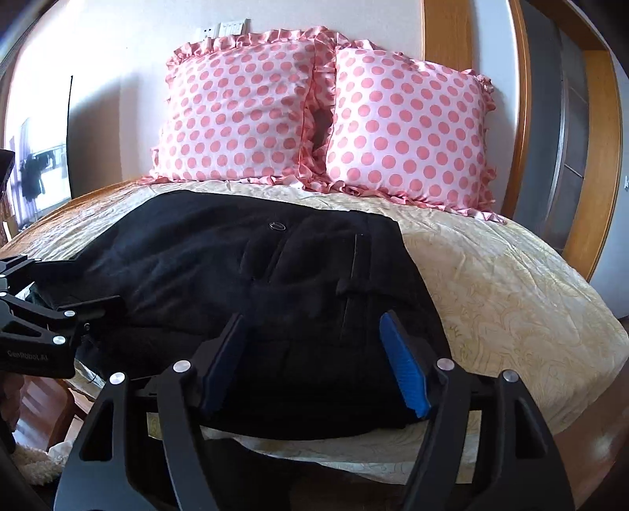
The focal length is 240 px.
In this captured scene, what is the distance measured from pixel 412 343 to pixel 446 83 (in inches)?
23.21

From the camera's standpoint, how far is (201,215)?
0.722 ft

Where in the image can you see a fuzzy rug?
[31, 460]

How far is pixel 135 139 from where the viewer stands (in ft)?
2.072

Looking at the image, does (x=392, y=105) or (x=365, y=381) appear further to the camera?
(x=392, y=105)

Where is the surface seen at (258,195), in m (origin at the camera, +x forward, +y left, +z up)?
(0.431, 0.102, 0.113)

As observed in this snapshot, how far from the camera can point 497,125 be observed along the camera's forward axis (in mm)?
492

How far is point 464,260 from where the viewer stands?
25.7 cm

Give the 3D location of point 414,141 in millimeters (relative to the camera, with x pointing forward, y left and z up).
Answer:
(428, -208, 236)

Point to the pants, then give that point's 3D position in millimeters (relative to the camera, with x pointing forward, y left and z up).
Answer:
(274,267), at (161, 26, -7)

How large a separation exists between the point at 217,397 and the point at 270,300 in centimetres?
7.4

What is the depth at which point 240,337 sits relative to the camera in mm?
99

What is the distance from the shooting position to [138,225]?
0.217m

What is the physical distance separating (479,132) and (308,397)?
60.4cm

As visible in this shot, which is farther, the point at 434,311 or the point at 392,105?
the point at 392,105

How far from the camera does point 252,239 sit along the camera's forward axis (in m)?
0.182

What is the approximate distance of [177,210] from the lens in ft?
0.768

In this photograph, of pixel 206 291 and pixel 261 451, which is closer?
pixel 261 451

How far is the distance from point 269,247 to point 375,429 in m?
0.138
